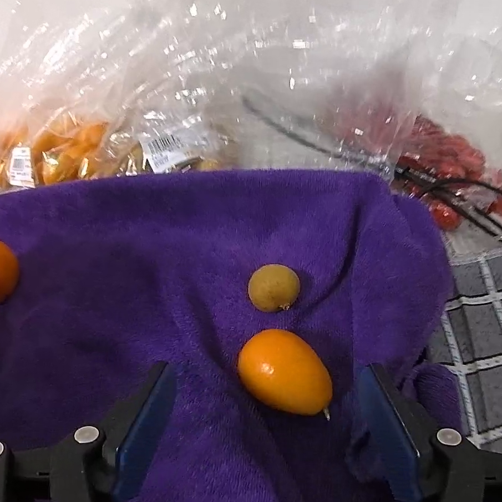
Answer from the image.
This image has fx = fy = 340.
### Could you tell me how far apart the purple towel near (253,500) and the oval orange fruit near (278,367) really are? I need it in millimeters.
59 mm.

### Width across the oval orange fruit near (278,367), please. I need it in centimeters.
4.2 cm.

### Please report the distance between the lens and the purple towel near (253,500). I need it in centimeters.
12.2 cm.

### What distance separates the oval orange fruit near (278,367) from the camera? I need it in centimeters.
13.3 cm.

